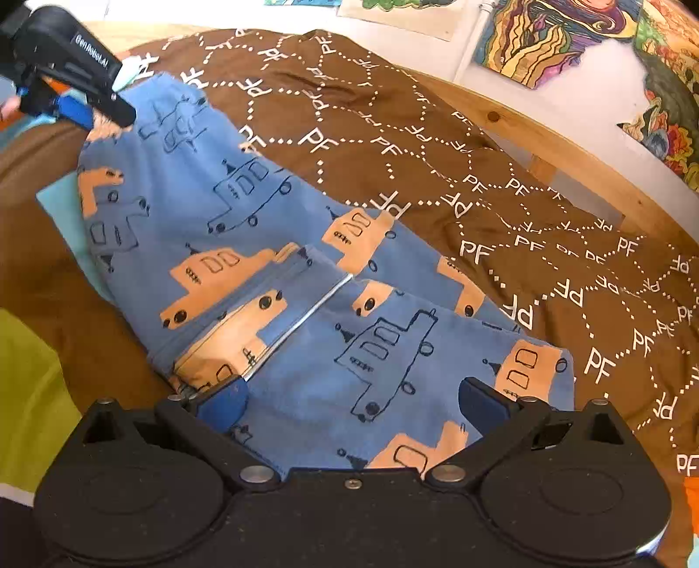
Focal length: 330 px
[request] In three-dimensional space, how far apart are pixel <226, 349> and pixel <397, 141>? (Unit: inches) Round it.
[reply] 12 in
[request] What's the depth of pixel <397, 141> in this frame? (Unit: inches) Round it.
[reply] 14 in
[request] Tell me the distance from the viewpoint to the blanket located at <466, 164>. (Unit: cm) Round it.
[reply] 40 cm
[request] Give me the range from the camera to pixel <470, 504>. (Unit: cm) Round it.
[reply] 5 cm
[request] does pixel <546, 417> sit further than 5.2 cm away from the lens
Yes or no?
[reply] yes
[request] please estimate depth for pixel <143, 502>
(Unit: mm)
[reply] 40 mm
